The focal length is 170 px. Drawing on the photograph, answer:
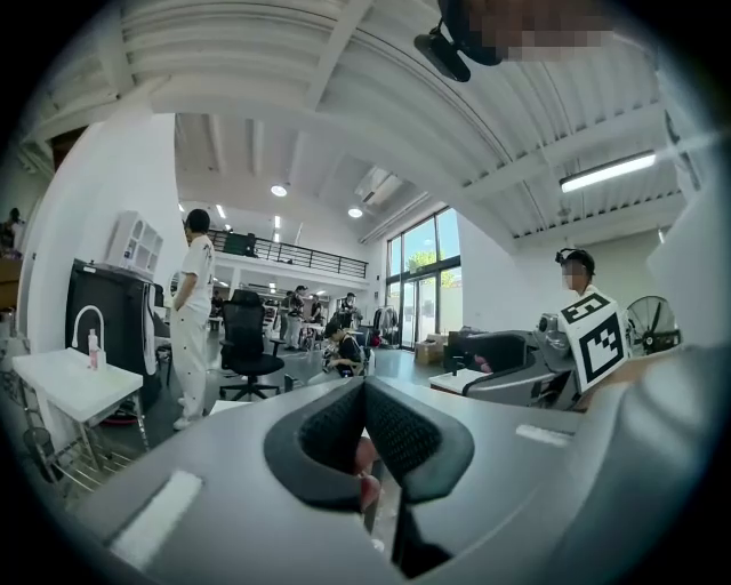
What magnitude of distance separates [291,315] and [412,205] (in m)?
4.96

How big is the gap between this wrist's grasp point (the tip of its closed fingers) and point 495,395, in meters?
0.12

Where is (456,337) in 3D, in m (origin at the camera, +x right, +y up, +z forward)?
(1.646, -0.830, 2.888)

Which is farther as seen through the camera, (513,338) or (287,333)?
(287,333)

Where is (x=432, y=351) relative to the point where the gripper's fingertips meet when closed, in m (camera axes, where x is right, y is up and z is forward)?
(1.538, -1.331, 3.660)

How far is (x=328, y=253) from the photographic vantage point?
7153mm

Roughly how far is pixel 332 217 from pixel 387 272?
11.021 feet

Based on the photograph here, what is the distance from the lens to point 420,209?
5.27m

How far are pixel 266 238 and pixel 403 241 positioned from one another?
5714mm

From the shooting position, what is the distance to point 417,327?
5321 millimetres

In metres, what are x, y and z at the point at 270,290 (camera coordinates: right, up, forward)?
(-4.235, 0.068, 7.025)

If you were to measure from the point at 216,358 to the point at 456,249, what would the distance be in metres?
6.07

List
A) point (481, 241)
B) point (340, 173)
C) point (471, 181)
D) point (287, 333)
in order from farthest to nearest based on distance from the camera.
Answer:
point (340, 173), point (287, 333), point (481, 241), point (471, 181)

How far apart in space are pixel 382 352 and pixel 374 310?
2.21 m

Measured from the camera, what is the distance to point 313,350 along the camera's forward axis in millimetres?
4182

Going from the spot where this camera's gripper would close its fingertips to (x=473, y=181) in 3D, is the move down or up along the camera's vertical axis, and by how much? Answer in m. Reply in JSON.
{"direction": "up", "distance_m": 1.388}

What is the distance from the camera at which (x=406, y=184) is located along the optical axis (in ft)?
16.37

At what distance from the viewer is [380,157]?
131.0 cm

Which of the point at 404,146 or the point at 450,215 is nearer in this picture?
the point at 404,146

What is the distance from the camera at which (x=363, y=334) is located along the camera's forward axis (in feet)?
9.28

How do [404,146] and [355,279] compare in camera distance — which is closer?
[404,146]

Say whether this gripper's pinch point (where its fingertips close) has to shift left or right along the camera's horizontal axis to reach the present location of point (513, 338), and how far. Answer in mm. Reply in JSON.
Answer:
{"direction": "right", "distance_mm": 196}

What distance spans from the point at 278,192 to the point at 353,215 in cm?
281.6

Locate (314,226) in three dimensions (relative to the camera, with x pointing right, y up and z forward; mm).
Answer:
(-2144, 2734, 6755)

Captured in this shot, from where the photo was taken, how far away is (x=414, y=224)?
591.2cm

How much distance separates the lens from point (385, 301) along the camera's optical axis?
6747 millimetres

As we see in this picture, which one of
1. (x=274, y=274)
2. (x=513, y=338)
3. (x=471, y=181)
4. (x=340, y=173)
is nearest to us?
(x=513, y=338)
